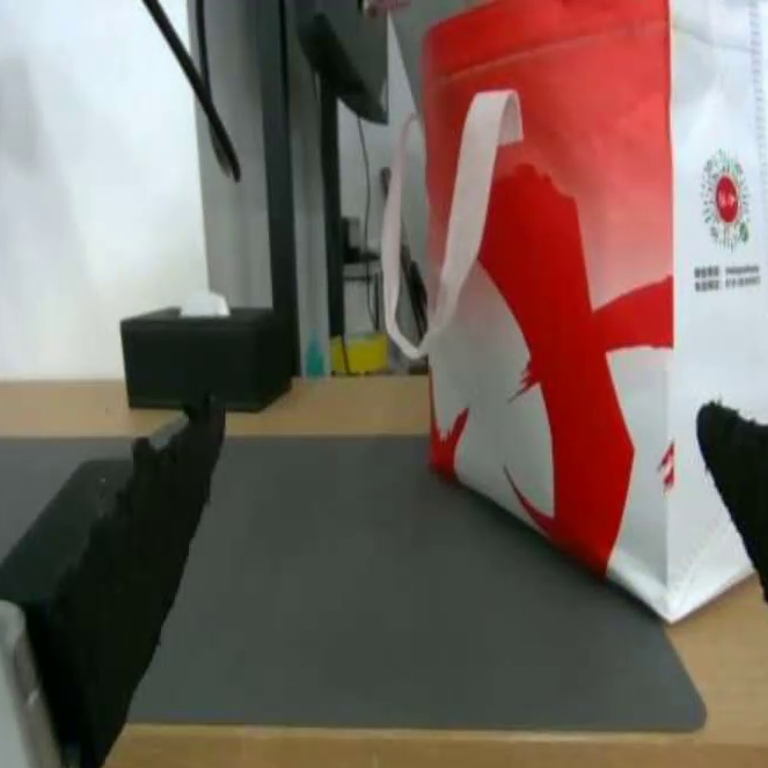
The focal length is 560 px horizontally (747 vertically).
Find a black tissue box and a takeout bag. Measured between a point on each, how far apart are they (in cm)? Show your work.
Black tissue box: at (232, 357), depth ≈ 74.3 cm
Takeout bag: at (649, 163), depth ≈ 32.0 cm
Offset across the image ≈ 38.0 cm
Depth offset = 74.3 - 32.0 = 42.3 cm
Distance = √(offset across the image² + depth offset²) = √(38.0² + 42.3²) = 56.9 cm
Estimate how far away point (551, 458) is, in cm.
38.3
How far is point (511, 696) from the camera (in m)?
0.315
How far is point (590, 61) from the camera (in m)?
0.322
